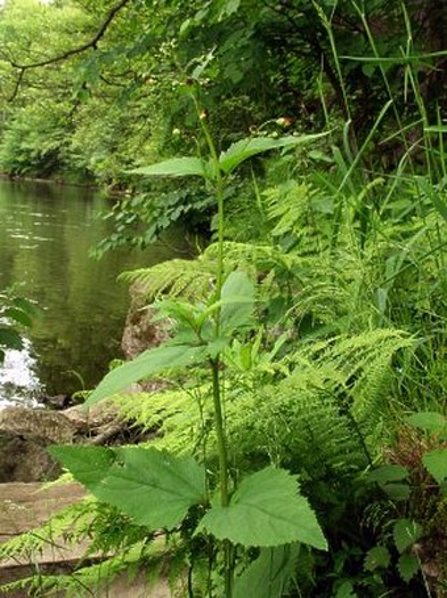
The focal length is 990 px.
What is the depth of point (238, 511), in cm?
76.8
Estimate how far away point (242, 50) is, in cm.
147.7
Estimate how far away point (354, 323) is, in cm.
90.8
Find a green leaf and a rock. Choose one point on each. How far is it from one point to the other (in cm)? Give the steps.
Green leaf: pixel (138, 481), depth ≈ 77.9 cm
Rock: pixel (142, 326), depth ≈ 242.0 cm
Difference in the image plane ≈ 15.2 cm
Depth difference = 242.0 − 77.9 = 164.1 cm
Straight-line distance = √(difference in the image plane² + depth difference²) = √(15.2² + 164.1²) = 164.8 cm
